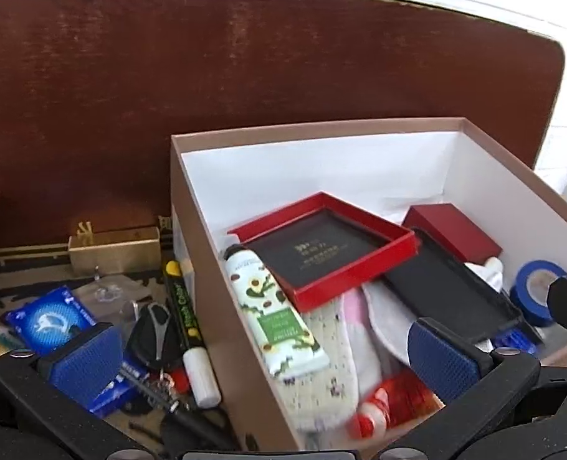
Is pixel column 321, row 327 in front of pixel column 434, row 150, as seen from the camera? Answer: yes
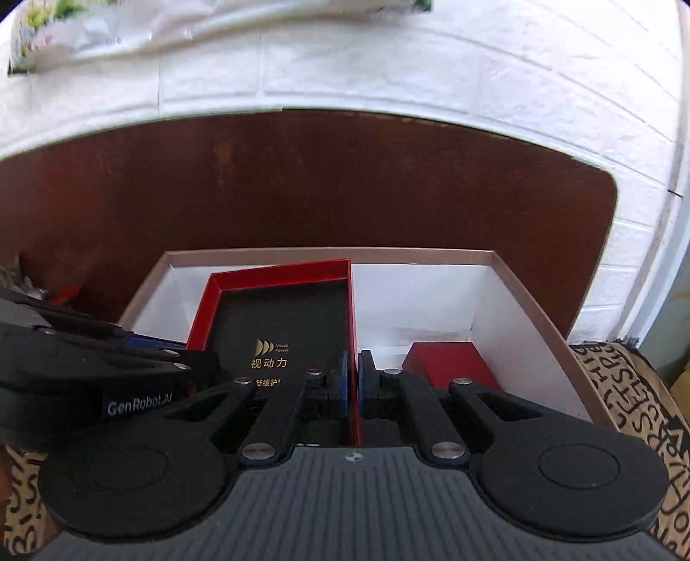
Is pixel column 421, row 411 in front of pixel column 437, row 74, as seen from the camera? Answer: yes
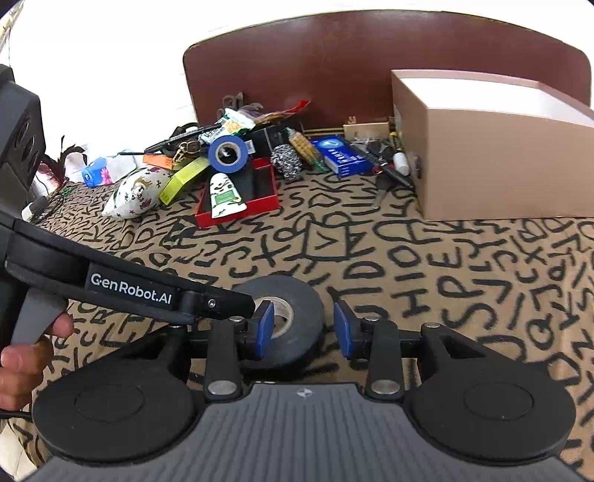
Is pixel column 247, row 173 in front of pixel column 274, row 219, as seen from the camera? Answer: no
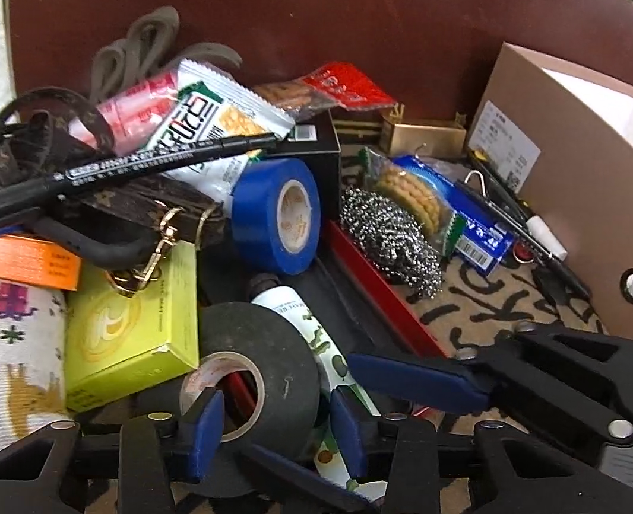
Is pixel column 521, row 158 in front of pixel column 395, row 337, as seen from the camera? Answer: no
